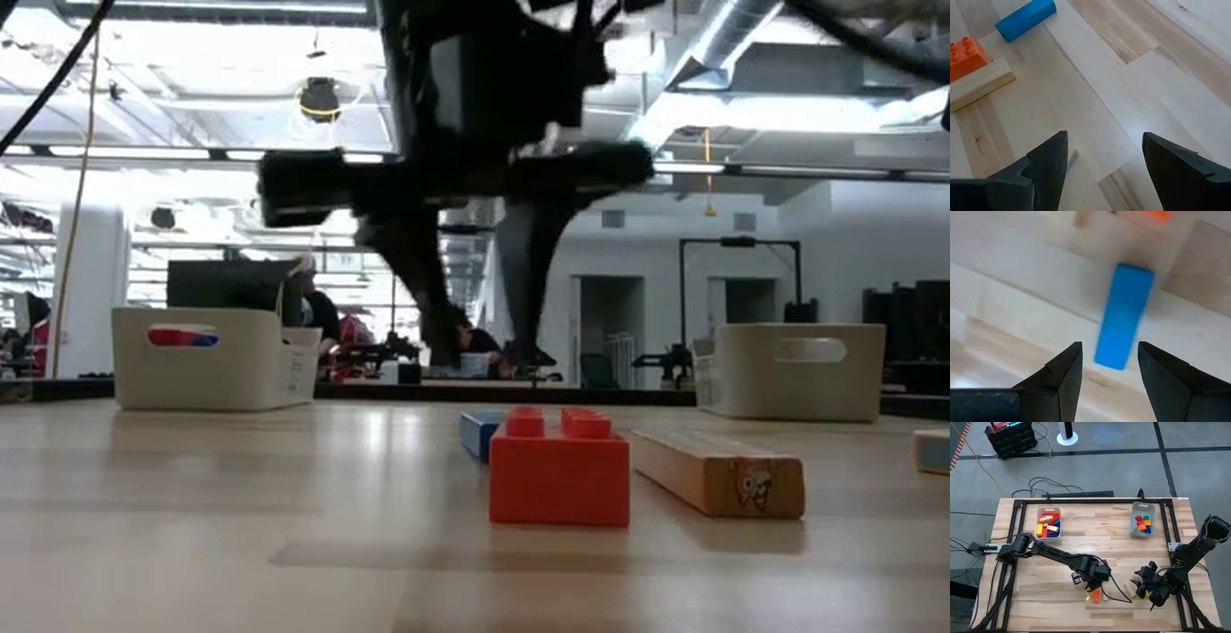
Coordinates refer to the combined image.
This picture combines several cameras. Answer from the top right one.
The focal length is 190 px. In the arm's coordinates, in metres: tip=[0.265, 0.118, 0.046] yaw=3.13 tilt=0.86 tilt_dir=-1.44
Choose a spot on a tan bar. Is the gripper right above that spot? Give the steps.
Tan bar: at (976, 85)
Going straight down, the gripper lands at: (1112, 159)
Offset right in the image: about -0.132 m
Offset up in the image: about 0.072 m
Image right, in the arm's axes = (cos(yaw), sin(yaw)) = (cos(3.13), sin(3.13)) = (-1.000, 0.012)
Image up, in the arm's axes = (-sin(yaw), cos(yaw)) = (-0.012, -1.000)
Move = offset right * image right + offset up * image up = -0.132 * (-1.000, 0.012) + 0.072 * (-0.012, -1.000) = (0.131, -0.074) m
Target = tip + move = (0.265, 0.118) + (0.131, -0.074) = (0.396, 0.044) m
Length of the move = sqrt(0.131^2 + (-0.074)^2) = 0.150 m
Lined up (within 0.02 m)? 0.150 >= 0.02, so no
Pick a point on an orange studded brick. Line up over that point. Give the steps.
Orange studded brick: at (952, 58)
Going straight down, the gripper lands at: (1112, 159)
Offset right in the image: about -0.162 m
Offset up in the image: about 0.102 m
Image right, in the arm's axes = (cos(yaw), sin(yaw)) = (cos(3.13), sin(3.13)) = (-1.000, 0.012)
Image up, in the arm's axes = (-sin(yaw), cos(yaw)) = (-0.012, -1.000)
Move = offset right * image right + offset up * image up = -0.162 * (-1.000, 0.012) + 0.102 * (-0.012, -1.000) = (0.161, -0.104) m
Target = tip + move = (0.265, 0.118) + (0.161, -0.104) = (0.426, 0.014) m
Length of the move = sqrt(0.161^2 + (-0.104)^2) = 0.192 m
Lined up to begin with (within 0.02 m)? 0.192 >= 0.02, so no
